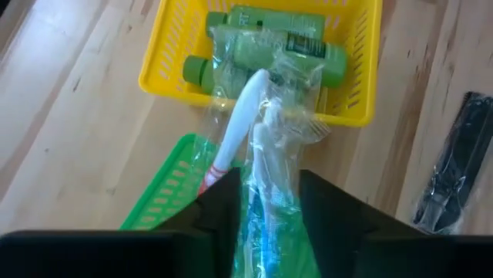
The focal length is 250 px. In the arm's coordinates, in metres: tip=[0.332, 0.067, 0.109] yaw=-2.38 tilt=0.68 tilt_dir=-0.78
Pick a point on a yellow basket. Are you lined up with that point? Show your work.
Yellow basket: at (173, 73)
Spot straight below the gripper: (270, 186)
Offset right in the picture ≈ -0.069 m
Offset up in the picture ≈ 0.094 m
Picture right, in the arm's axes = (cos(yaw), sin(yaw)) = (cos(-2.38), sin(-2.38)) = (-0.724, -0.690)
Picture up, in the arm's axes = (-sin(yaw), cos(yaw)) = (0.690, -0.724)
Move = offset right × picture right + offset up × picture up = -0.069 × (-0.724, -0.690) + 0.094 × (0.690, -0.724) = (0.115, -0.020) m
New position = tip + move = (0.332, 0.067) + (0.115, -0.020) = (0.447, 0.047) m
Distance to move = √(0.115² + (-0.020)²) = 0.117 m
Lined up (within 0.02 m)? 0.117 ≥ 0.02, so no
